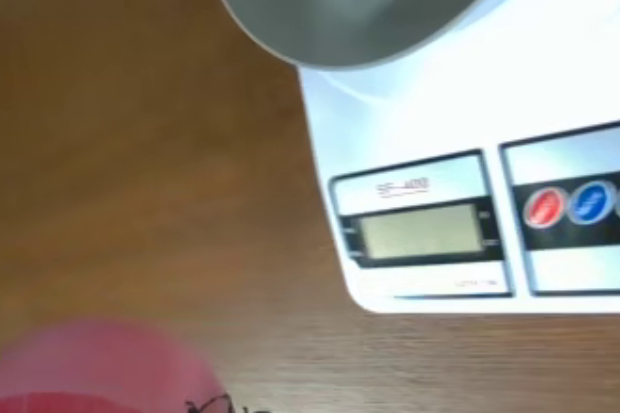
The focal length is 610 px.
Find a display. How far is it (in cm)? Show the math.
Pixel: (428, 232)
Endpoints: (363, 239), (480, 227)
Size in pixels = √((480 − 363)² + (239 − 227)²) = 118 px
True size ≈ 4.9 cm
Depth = focal length × true size / size in pixels = 610 × 4.9 / 118 = 25.3 cm
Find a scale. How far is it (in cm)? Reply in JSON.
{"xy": [558, 157], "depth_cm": 20.0}
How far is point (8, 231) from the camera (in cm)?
54.5
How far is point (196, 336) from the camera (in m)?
0.381
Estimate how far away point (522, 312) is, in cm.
23.7
